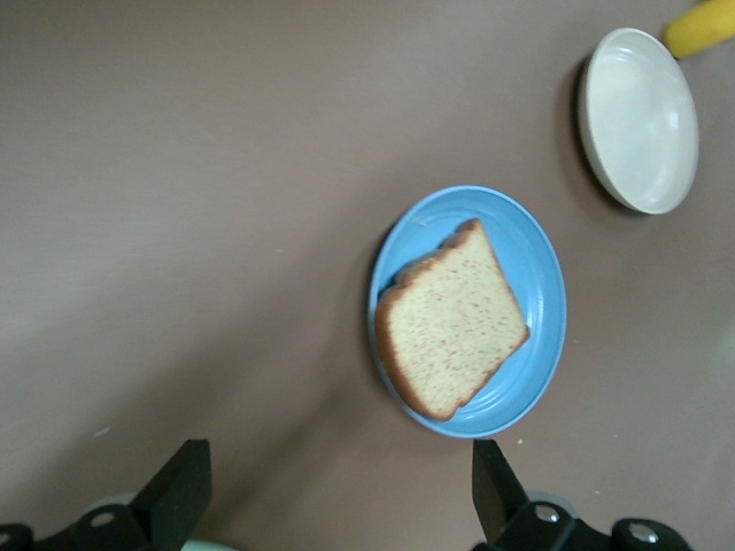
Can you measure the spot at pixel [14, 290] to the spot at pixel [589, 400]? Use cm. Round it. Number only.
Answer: 48
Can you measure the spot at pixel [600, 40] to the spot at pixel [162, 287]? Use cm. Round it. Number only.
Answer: 51
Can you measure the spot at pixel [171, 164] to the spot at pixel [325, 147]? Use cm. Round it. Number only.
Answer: 11
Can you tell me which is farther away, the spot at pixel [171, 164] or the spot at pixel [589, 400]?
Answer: spot at pixel [589, 400]
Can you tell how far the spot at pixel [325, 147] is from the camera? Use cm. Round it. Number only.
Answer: 32
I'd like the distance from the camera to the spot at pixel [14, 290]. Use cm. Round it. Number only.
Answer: 23
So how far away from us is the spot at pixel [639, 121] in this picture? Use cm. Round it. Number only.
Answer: 49
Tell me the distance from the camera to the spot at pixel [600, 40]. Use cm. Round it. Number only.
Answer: 48
